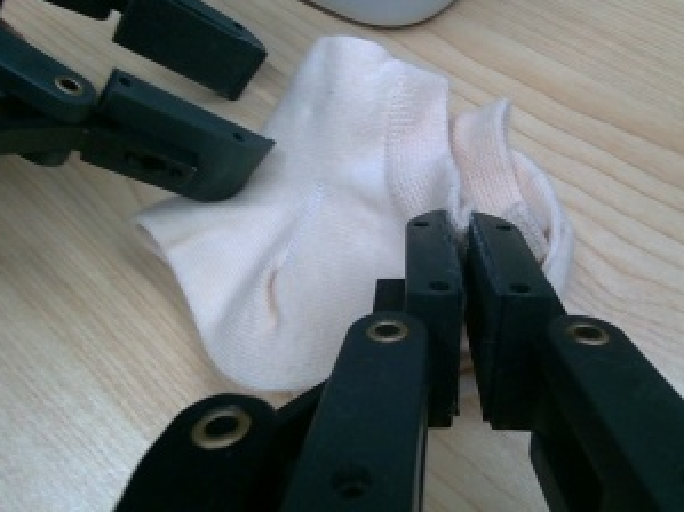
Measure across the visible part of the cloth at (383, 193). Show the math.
Physical size ≈ 8.4 cm
Edge pixels: (187, 297), (504, 130)
Apparent size = √((504 − 187)² + (297 − 130)²) = 358 px
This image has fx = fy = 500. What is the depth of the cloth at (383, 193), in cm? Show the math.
Depth = focal length × physical size ÷ apparent size = 500 × 8.4 ÷ 358 = 11.7 cm
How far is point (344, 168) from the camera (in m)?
0.120
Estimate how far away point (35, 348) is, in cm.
12.4
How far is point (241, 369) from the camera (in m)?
0.098
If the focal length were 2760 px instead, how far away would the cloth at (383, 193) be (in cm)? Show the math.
Depth = focal length × physical size ÷ apparent size = 2760 × 8.4 ÷ 358 = 64.8 cm
